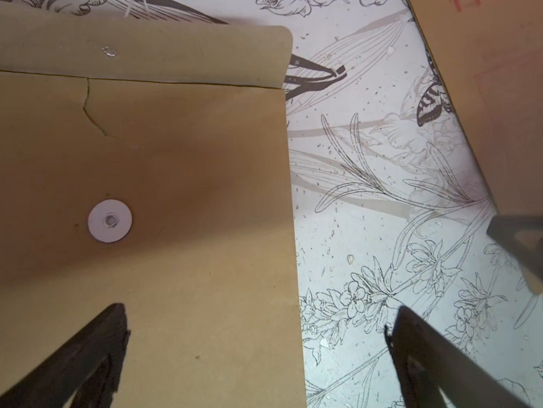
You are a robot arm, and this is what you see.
Tell me the sideways distance I'd have to cover to line up with the tear at 88,107.
11.1cm left
If the gripper were to line up with the file bag at 180,165, would it shift left or right?
left
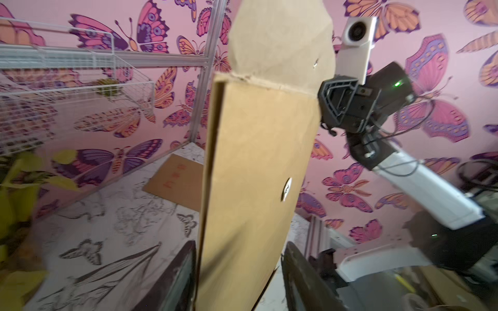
Tell me the sideways distance I'd have to cover to line up with the file bag at 256,161.
0.8cm right
